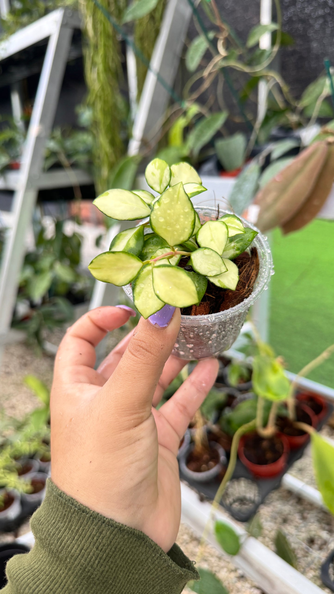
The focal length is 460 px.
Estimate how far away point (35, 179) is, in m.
0.95
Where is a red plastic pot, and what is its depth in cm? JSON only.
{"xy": [265, 467], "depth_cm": 75.1}
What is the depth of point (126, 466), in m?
0.36
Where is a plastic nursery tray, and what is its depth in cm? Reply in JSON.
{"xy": [249, 485], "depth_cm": 79.6}
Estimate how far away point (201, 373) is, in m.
0.49
